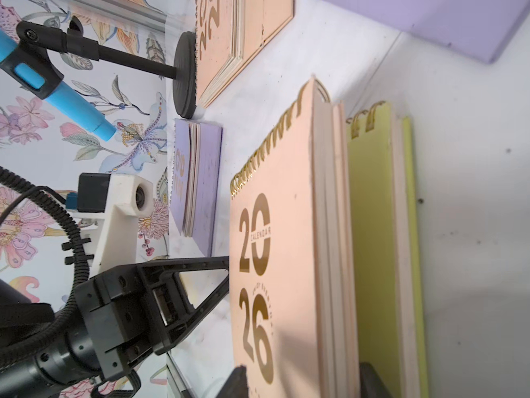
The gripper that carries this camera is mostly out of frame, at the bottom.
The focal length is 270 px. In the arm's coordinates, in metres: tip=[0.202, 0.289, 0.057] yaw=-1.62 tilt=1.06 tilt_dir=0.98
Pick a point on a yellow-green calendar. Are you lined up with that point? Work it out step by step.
Yellow-green calendar: pixel (375, 217)
Going straight down, the gripper lands at: (300, 386)
Error right in the image ≈ 0.007 m
Error up in the image ≈ 0.056 m
Image right, in the arm's axes = (cos(yaw), sin(yaw)) = (cos(-1.62), sin(-1.62)) = (-0.049, -0.999)
Image up, in the arm's axes = (-sin(yaw), cos(yaw)) = (0.999, -0.049)
Move = error right × image right + error up × image up = 0.007 × (-0.049, -0.999) + 0.056 × (0.999, -0.049) = (0.056, -0.010) m
Goal = tip + move = (0.202, 0.289) + (0.056, -0.010) = (0.258, 0.279) m
Length of the move = √(0.056² + (-0.010)²) = 0.057 m
Lined up (within 0.02 m)? 0.057 ≥ 0.02, so no
